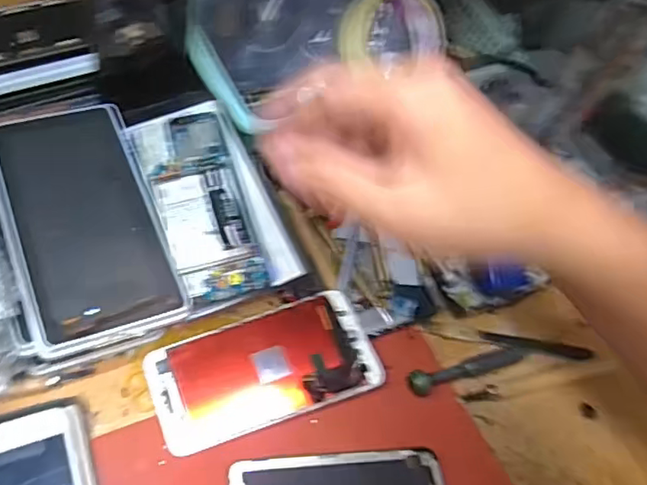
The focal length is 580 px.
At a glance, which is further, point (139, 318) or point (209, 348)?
point (209, 348)

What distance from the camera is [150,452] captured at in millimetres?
374

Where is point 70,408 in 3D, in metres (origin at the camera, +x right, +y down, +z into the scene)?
(-0.172, 0.114, 0.374)

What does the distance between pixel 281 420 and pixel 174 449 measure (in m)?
0.075

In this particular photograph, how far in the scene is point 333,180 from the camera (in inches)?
10.64

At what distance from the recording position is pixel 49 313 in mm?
341

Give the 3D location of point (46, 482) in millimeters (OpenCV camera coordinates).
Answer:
(-175, 153, 346)

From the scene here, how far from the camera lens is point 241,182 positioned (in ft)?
1.426

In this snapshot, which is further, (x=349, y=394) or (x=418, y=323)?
(x=418, y=323)

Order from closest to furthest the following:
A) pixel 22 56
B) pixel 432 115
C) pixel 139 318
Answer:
pixel 432 115
pixel 139 318
pixel 22 56

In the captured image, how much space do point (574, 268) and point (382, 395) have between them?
0.195 metres

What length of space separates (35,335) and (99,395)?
0.077 meters

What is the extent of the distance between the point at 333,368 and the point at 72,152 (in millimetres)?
242

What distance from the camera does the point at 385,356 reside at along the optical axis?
0.442 m

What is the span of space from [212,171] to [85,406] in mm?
191

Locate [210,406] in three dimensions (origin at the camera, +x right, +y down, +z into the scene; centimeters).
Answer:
(-7.8, 11.3, 39.6)

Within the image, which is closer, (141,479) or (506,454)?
(141,479)

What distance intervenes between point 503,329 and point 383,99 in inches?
11.15

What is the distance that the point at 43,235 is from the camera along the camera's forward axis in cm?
36.1

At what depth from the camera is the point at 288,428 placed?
1.319 feet

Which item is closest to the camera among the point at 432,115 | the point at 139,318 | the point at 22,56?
the point at 432,115

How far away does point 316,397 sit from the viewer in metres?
0.408

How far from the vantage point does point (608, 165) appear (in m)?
0.749
